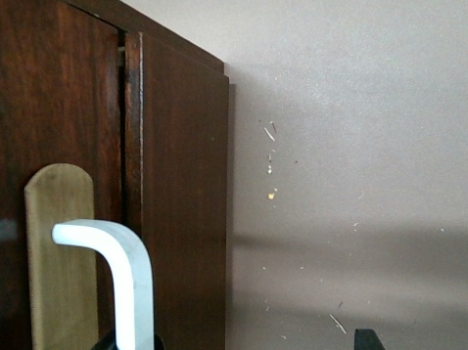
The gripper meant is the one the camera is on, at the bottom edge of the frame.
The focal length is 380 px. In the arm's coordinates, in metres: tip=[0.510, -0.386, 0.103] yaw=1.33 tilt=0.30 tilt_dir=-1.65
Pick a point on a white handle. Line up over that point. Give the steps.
White handle: at (121, 247)
Spot straight below the gripper: (299, 261)
Offset right in the image ≈ -0.028 m
Offset up in the image ≈ 0.050 m
Image right, in the arm's axes = (cos(yaw), sin(yaw)) = (cos(1.33), sin(1.33)) = (0.238, 0.971)
Image up, in the arm's axes = (-sin(yaw), cos(yaw)) = (-0.971, 0.238)
Move = offset right * image right + offset up * image up = -0.028 * (0.238, 0.971) + 0.050 * (-0.971, 0.238) = (-0.055, -0.015) m
Target = tip + move = (0.510, -0.386) + (-0.055, -0.015) = (0.455, -0.401) m
Length of the move = sqrt((-0.055)^2 + (-0.015)^2) = 0.057 m
Lined up before moving (within 0.02 m)? 0.057 >= 0.02, so no
